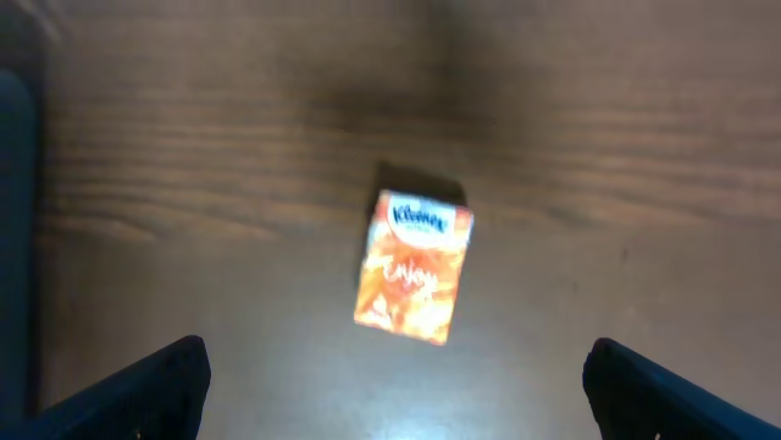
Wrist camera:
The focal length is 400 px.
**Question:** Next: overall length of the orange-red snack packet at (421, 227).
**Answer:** That's around 0.073 m.

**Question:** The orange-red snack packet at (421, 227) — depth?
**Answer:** Depth: 0.210 m.

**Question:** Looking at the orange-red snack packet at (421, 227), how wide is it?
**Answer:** Best guess: 0.051 m.

